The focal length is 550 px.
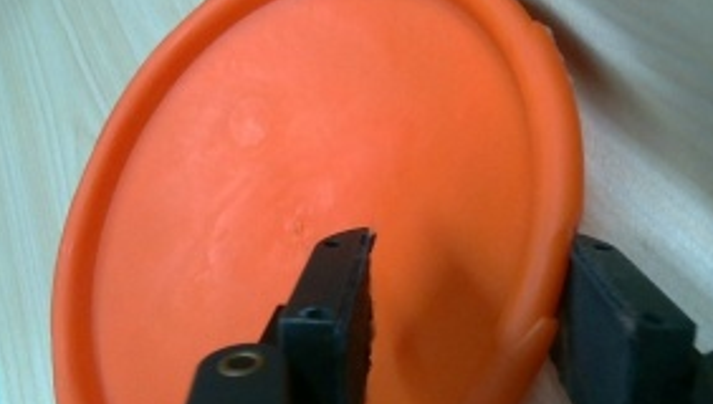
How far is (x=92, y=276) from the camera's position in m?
0.17

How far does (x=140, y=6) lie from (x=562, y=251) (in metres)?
0.21

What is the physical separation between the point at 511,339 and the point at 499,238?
0.03 meters

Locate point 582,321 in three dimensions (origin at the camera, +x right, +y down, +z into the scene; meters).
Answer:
(0.032, 0.017, 0.075)

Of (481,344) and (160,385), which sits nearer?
(481,344)

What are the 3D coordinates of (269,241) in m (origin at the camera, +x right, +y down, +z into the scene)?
(-0.022, 0.010, 0.145)

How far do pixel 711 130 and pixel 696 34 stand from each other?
22mm

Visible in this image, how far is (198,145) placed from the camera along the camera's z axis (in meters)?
0.17

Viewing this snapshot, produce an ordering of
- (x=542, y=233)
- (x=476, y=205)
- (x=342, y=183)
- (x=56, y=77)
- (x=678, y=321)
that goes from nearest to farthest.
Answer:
(x=678, y=321), (x=542, y=233), (x=476, y=205), (x=342, y=183), (x=56, y=77)

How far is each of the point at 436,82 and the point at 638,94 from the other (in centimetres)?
4.3

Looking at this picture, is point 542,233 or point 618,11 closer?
point 542,233

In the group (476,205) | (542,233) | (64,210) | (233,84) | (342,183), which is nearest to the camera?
(542,233)

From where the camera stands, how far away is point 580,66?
12.1cm

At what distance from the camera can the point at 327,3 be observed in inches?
5.78

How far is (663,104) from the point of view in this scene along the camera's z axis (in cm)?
10.8

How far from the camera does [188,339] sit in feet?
0.48

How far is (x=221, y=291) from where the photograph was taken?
14.7cm

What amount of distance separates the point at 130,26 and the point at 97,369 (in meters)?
0.14

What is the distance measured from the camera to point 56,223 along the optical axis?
0.21 m

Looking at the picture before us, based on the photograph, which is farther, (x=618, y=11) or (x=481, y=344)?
(x=618, y=11)

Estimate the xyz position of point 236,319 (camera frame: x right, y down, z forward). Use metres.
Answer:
(-0.029, 0.029, 0.138)

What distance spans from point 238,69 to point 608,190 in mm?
107

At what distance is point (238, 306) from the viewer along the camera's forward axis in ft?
0.46
